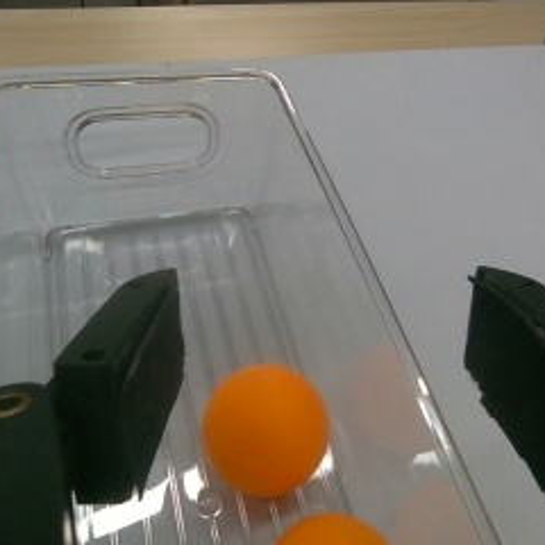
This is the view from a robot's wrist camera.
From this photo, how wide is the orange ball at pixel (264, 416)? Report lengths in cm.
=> roughly 3.8 centimetres
